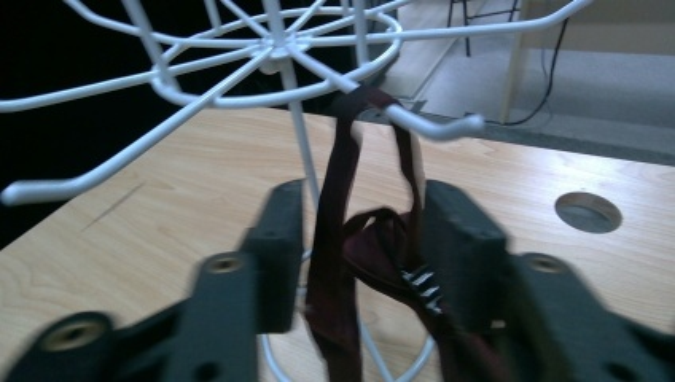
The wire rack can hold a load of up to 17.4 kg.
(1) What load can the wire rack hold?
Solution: The wire rack can hold up to 17.4 kg.
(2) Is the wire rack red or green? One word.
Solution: White
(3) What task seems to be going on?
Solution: Hanging a strap on a rack
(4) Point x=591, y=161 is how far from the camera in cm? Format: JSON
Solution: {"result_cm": 34.5}
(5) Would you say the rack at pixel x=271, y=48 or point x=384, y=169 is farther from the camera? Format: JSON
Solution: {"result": "point x=384, y=169"}
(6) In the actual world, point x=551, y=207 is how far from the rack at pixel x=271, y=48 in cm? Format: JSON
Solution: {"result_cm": 28.8}
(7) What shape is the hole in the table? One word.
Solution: Round
